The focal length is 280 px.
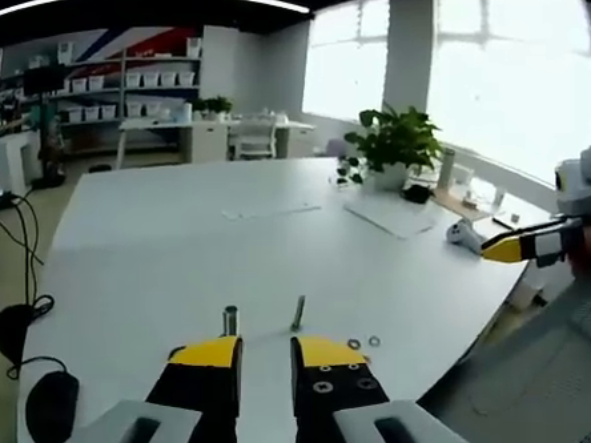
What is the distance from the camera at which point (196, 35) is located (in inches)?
163.10

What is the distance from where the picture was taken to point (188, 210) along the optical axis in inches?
28.91

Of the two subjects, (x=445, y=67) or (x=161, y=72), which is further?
(x=161, y=72)

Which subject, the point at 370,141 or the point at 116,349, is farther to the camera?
the point at 370,141

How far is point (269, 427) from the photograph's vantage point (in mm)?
246

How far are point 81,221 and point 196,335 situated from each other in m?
0.50

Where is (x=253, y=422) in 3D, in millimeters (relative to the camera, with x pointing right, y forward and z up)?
(-38, 249, -223)

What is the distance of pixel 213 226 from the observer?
66.6cm

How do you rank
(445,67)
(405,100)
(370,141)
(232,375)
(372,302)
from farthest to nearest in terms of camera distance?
1. (405,100)
2. (445,67)
3. (370,141)
4. (372,302)
5. (232,375)

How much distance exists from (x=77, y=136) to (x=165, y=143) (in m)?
1.68

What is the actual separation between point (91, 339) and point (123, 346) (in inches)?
2.07

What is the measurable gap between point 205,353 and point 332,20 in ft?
16.08

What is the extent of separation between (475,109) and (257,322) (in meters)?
2.92

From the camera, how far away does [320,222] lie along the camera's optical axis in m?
0.78

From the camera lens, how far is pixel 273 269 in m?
0.54

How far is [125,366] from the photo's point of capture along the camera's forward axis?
0.898 feet

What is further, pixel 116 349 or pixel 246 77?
pixel 246 77

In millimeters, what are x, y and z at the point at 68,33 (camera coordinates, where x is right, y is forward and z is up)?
(-3761, 2753, 3232)

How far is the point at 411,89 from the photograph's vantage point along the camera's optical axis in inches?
110.92

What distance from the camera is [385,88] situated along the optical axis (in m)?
3.13

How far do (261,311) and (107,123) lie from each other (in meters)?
4.99

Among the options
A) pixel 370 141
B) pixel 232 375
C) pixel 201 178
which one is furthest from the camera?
pixel 370 141

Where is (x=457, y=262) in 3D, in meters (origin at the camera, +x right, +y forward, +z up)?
(0.427, 0.644, -0.110)
